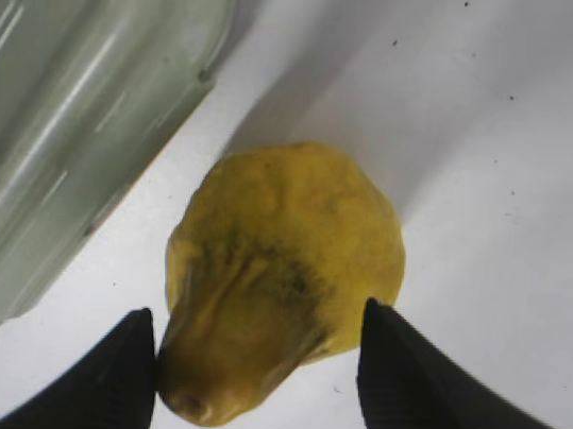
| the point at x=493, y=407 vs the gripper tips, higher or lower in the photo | lower |
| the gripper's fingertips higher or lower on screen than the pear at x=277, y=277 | lower |
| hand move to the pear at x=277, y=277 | 0.5 centimeters right, 1.3 centimeters up and 0.8 centimeters forward |
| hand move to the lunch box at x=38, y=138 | 4.8 centimeters left, 4.5 centimeters up and 1.7 centimeters forward |
